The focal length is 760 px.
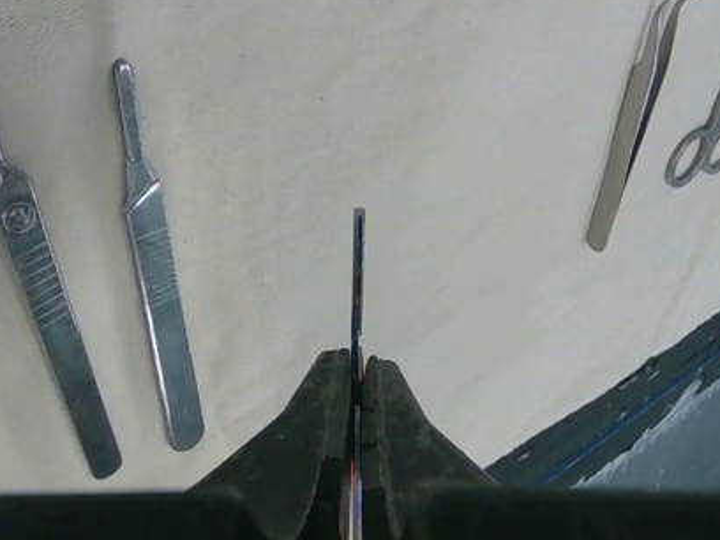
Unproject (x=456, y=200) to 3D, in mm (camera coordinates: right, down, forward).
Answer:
(31, -23, 249)

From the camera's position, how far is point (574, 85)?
0.836 feet

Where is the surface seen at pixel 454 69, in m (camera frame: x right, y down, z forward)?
(0.027, -0.056, 0.215)

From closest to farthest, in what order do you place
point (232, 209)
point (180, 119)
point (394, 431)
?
1. point (394, 431)
2. point (180, 119)
3. point (232, 209)

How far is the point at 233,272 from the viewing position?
204mm

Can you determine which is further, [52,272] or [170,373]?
[170,373]

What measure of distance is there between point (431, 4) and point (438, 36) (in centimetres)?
1.0

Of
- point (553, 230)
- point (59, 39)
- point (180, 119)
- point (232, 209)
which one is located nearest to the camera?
point (59, 39)

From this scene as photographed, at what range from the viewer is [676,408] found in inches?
22.58

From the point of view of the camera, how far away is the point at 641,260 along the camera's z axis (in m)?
0.37

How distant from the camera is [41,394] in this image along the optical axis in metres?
0.18

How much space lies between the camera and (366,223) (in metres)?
0.23

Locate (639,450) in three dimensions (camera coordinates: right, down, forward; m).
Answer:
(0.212, 0.137, 0.573)

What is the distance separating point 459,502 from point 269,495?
4.9 centimetres

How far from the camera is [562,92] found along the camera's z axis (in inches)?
9.98

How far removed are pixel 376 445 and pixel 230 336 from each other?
0.13 m

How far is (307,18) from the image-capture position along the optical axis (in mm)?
175

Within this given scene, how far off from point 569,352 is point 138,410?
23.5cm

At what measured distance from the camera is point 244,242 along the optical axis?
0.20m

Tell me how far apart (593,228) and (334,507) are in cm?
26.8

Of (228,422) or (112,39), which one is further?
(228,422)

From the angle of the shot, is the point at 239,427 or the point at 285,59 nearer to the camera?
the point at 285,59
